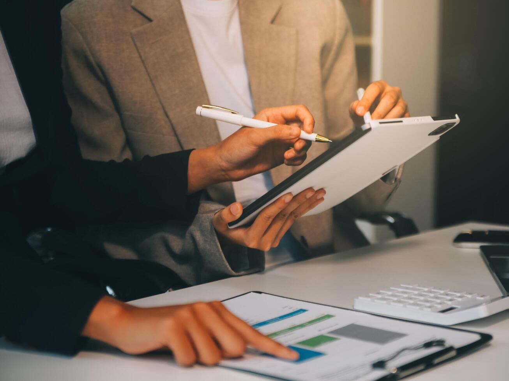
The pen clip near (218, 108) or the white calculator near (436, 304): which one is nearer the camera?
The white calculator.
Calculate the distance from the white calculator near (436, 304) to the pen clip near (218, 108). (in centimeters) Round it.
34 centimetres.
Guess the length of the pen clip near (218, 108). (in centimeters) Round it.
4 centimetres.
